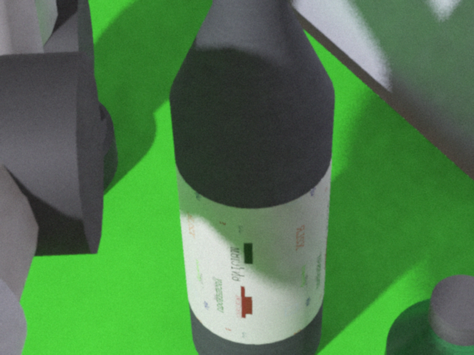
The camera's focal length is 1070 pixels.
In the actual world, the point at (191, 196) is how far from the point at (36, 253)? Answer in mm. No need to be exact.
approx. 145 mm
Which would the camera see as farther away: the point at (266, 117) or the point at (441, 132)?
the point at (441, 132)
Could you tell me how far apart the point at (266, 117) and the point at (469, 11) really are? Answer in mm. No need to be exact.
approx. 254 mm
